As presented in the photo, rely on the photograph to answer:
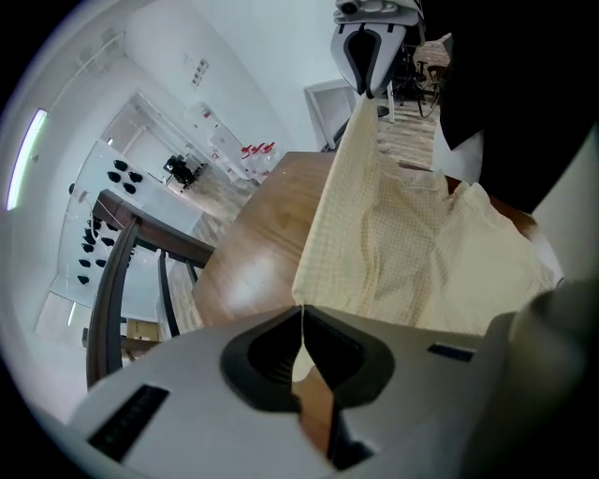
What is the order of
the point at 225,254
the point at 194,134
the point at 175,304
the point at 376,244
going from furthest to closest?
the point at 175,304 → the point at 194,134 → the point at 225,254 → the point at 376,244

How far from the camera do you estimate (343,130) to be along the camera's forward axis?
1.583m

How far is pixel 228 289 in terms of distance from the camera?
0.319m

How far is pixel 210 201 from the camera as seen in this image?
268.9 cm

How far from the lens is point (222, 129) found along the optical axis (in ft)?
4.866

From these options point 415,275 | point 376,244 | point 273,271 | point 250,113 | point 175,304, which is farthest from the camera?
point 175,304

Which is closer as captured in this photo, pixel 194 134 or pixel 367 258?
pixel 367 258

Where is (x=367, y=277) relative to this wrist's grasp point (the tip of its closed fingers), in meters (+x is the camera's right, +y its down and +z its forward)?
(0.092, 0.003, 0.086)

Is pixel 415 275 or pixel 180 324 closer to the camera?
pixel 415 275

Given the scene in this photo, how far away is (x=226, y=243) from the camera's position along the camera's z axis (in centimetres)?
39.5

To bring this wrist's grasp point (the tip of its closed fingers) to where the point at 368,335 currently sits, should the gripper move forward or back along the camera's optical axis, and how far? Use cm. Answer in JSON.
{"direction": "back", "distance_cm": 5.6}

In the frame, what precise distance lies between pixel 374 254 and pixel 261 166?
1.645m

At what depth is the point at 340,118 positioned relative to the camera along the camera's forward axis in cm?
146.8

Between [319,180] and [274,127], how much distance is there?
4.366 ft

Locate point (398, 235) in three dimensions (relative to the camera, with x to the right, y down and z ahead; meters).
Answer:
(0.160, -0.007, 0.203)

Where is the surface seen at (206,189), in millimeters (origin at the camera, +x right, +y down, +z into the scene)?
(-2399, -1289, 3137)

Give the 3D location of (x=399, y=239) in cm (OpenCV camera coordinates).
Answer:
(15.9, 0.1, 20.0)

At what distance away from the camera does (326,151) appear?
1.616 m

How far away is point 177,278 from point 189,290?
71.2cm

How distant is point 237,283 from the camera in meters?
0.315

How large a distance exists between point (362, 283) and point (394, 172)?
0.238 m

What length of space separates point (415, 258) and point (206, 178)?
4.885 m

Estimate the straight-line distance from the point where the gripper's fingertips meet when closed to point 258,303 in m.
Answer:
0.197

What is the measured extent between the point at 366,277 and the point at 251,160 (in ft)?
5.764

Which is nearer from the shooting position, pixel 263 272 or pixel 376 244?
pixel 376 244

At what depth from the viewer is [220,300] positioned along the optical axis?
1.042 feet

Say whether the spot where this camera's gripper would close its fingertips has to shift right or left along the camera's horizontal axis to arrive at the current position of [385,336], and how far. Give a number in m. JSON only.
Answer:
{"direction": "right", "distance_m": 0.031}
